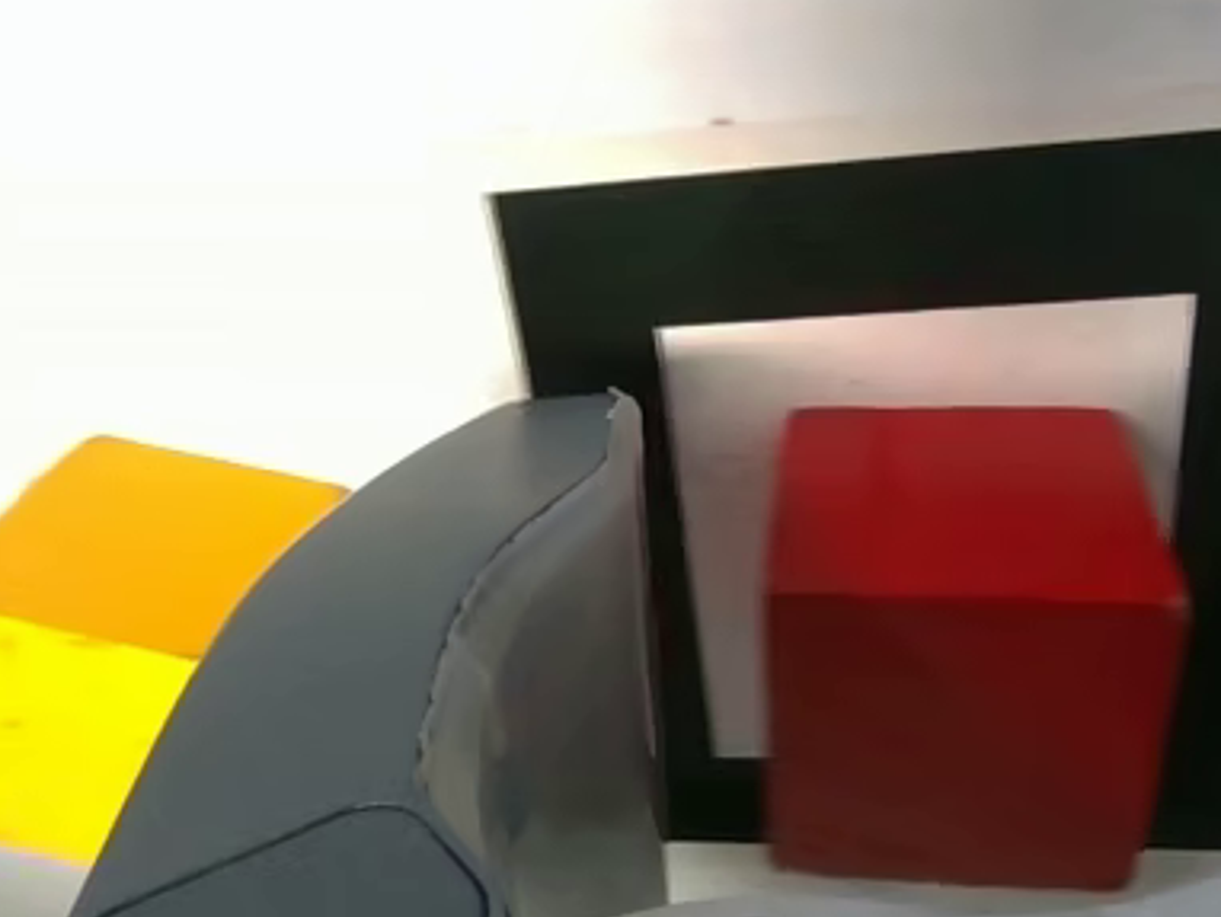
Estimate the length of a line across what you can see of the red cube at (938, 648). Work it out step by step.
Actual size ≈ 4.0 cm
Endpoints: (764, 646), (1183, 651)
Size in the image = √((1183 − 764)² + (651 − 646)²) = 419 px
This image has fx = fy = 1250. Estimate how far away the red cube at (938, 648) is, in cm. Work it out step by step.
Distance from the camera = focal length × actual size / size in the image = 1250 × 4.0 / 419 = 11.9 cm
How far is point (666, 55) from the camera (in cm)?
13.5
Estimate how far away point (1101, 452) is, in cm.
14.0
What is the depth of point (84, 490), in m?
0.165
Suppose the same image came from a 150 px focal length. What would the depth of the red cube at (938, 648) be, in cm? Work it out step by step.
Distance from the camera = focal length × actual size / size in the image = 150 × 4.0 / 419 = 1.4 cm
